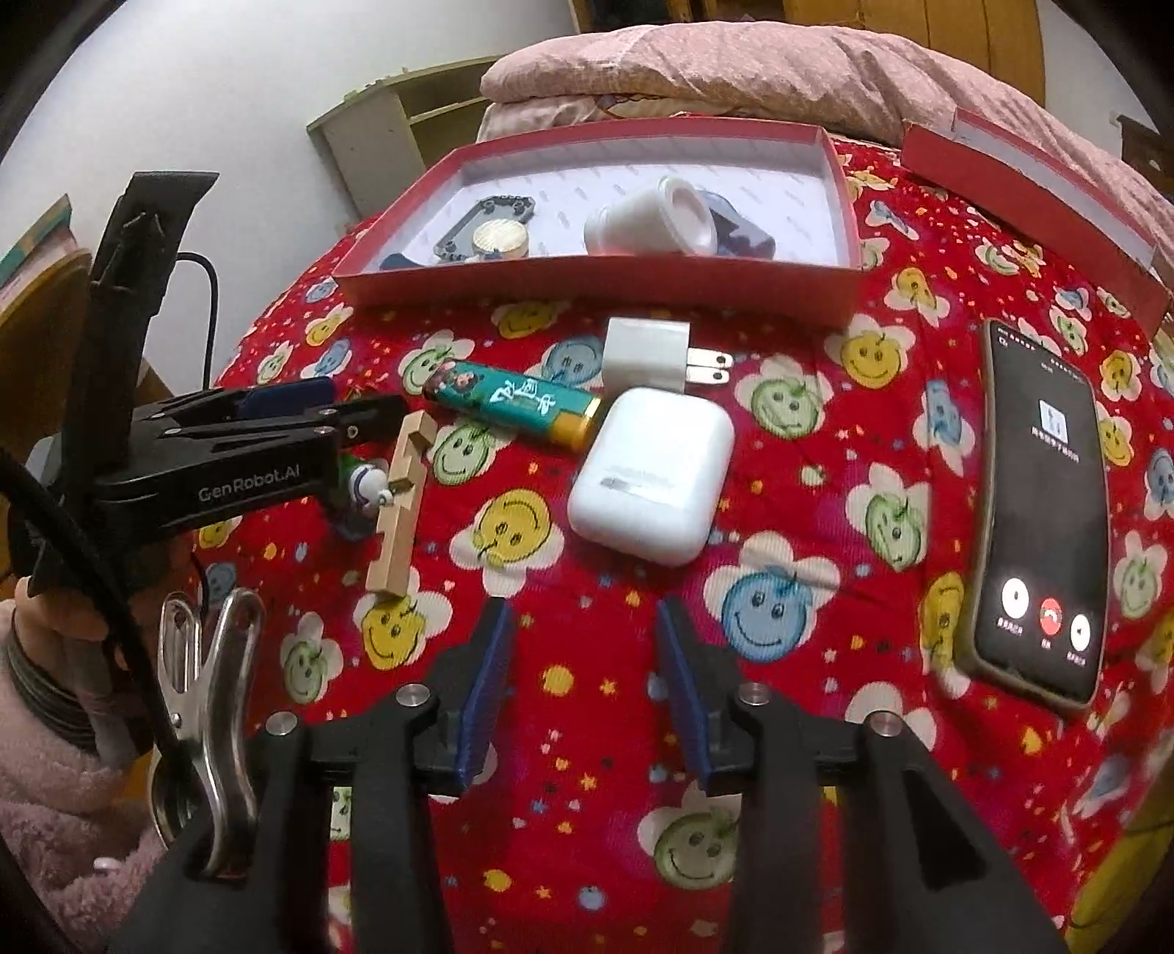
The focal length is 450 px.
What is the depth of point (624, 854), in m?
0.10
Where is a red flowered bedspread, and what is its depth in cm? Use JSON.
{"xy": [585, 839], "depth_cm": 10.3}
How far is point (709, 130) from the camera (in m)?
0.22
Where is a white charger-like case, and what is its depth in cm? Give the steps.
Position in the image: (646, 492)
Edge pixels: (589, 452), (720, 493)
Span in the image = sqrt((720 - 589)^2 + (493 - 452)^2) = 137 px
True span ≈ 4.1 cm
Distance = focal length * true span / span in the image = 450 * 4.1 / 137 = 13.5 cm
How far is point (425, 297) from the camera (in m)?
0.22
